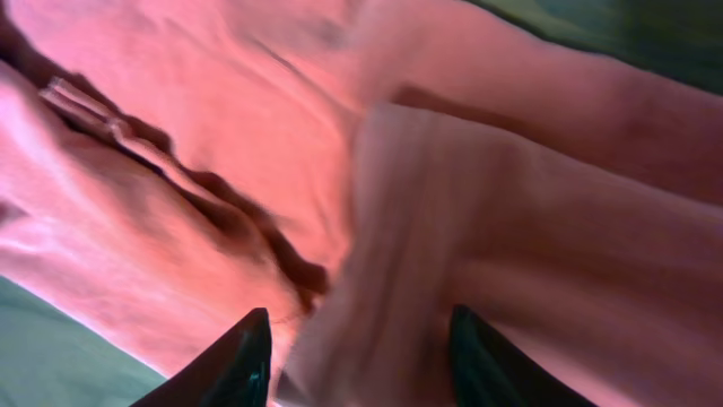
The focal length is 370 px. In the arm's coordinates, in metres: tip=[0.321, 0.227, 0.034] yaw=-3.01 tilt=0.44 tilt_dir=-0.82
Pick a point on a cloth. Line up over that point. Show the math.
Cloth: at (560, 199)
Where the gripper would land: (365, 323)
Error right in the image ≈ 0.054 m
Error up in the image ≈ 0.035 m
Image right, in the arm's axes = (cos(yaw), sin(yaw)) = (cos(-3.01), sin(-3.01)) = (-0.991, -0.131)
Image up, in the arm's axes = (-sin(yaw), cos(yaw)) = (0.131, -0.991)
Move = error right * image right + error up * image up = 0.054 * (-0.991, -0.131) + 0.035 * (0.131, -0.991) = (-0.049, -0.042) m
Goal = tip + move = (0.321, 0.227) + (-0.049, -0.042) = (0.272, 0.185) m
Length of the move = sqrt((-0.049)^2 + (-0.042)^2) = 0.065 m
Lined up to begin with (within 0.02 m)? 0.065 >= 0.02, so no
